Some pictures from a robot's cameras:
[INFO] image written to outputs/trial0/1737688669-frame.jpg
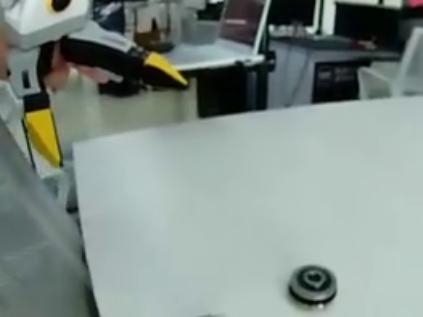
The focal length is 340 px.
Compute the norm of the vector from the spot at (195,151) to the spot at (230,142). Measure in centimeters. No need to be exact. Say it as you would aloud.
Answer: Seven centimetres.
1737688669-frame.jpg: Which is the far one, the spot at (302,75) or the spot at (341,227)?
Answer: The spot at (302,75).
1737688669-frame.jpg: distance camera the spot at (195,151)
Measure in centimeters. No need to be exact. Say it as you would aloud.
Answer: Fifty-six centimetres.
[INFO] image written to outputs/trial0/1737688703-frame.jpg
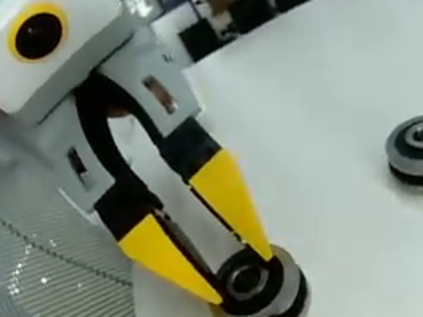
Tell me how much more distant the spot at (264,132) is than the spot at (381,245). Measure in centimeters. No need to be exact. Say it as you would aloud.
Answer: Thirteen centimetres.
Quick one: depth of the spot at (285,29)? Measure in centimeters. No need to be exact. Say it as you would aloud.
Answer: Forty-eight centimetres.
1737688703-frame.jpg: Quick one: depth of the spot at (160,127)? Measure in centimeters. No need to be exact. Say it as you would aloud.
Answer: Fourteen centimetres.
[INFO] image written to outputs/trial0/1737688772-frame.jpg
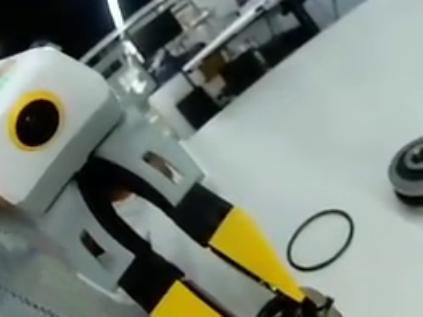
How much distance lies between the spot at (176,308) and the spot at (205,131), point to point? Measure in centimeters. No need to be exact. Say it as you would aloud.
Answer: Forty-five centimetres.
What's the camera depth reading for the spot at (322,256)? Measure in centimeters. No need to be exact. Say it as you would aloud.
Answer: Seventeen centimetres.
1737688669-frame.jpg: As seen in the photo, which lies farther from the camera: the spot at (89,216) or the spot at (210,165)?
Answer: The spot at (210,165).
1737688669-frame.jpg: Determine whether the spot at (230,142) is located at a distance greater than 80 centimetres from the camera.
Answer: No.
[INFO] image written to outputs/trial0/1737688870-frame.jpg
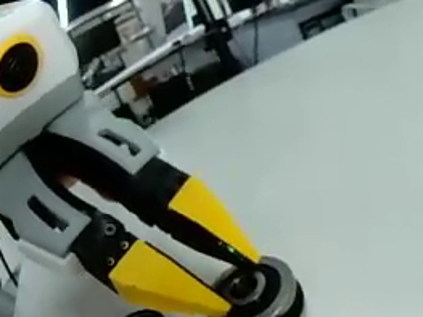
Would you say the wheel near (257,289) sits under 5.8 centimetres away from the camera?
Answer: No.
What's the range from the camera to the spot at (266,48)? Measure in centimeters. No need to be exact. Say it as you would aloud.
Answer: Two hundred centimetres.
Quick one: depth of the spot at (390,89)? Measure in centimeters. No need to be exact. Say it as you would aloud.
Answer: Twenty-nine centimetres.
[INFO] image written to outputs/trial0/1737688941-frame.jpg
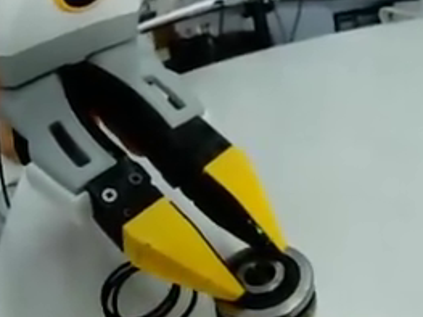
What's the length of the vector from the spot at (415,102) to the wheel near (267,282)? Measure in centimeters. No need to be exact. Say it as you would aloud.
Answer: Twenty-five centimetres.
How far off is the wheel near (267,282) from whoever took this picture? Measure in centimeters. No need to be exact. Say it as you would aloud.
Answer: Twelve centimetres.
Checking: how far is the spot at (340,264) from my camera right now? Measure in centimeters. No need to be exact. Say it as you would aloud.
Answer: Fourteen centimetres.
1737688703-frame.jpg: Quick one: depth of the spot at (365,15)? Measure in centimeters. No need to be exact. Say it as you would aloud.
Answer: Thirty-seven centimetres.
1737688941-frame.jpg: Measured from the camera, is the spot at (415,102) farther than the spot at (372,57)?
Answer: No.
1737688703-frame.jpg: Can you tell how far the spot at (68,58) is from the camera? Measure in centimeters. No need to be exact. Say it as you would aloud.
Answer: Eleven centimetres.
